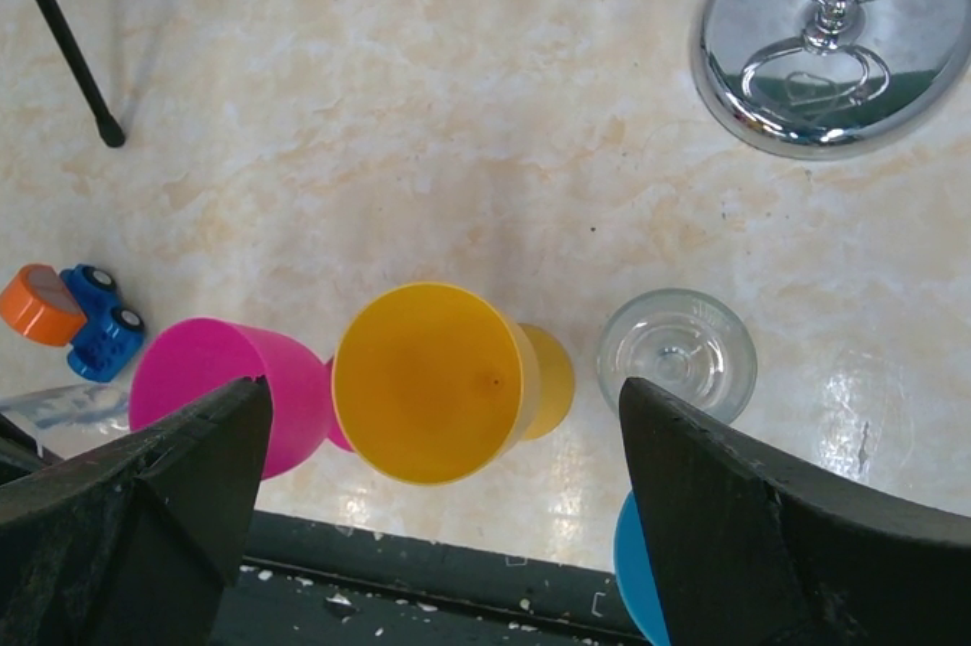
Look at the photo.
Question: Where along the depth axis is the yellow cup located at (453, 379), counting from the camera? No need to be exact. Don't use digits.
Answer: two hundred ninety-one millimetres

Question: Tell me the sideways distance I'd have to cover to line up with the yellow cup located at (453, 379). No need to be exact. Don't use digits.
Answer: three millimetres right

